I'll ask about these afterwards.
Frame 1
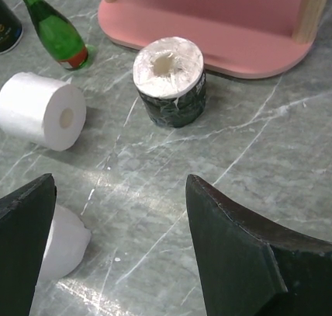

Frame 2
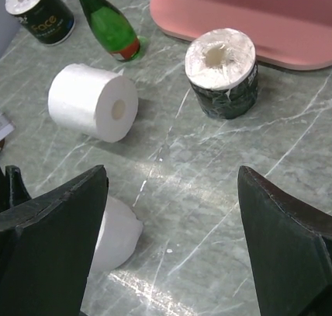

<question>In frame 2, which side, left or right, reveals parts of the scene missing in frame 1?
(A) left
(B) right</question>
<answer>A</answer>
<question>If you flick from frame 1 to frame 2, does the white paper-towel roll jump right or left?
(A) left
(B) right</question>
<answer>B</answer>
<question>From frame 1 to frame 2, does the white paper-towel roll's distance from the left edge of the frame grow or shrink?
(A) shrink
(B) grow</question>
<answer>B</answer>
